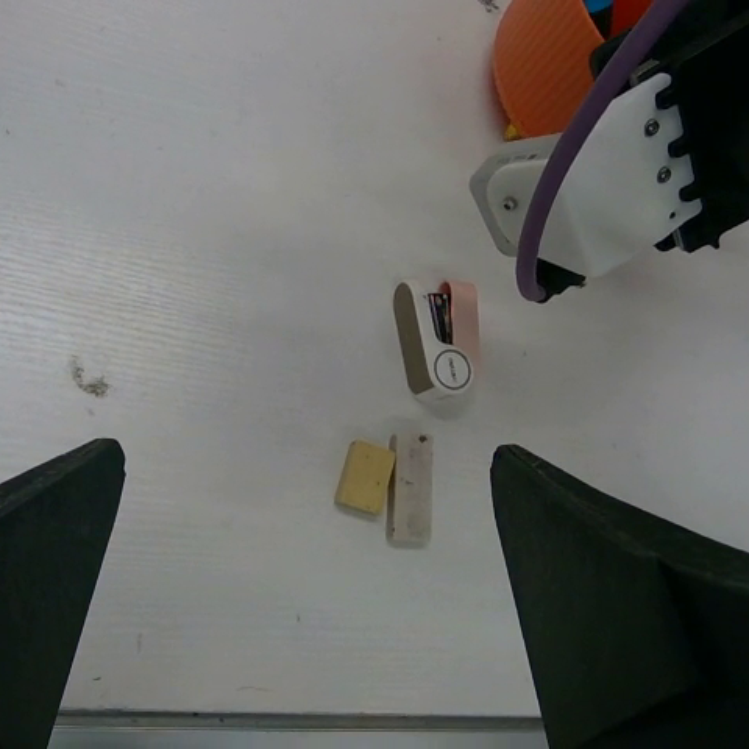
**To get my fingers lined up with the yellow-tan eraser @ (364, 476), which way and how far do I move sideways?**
0.9 inches to the right

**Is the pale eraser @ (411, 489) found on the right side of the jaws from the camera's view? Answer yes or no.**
yes

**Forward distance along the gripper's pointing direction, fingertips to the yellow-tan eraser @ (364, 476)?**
2.9 inches

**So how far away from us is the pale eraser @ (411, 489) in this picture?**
11.9 inches

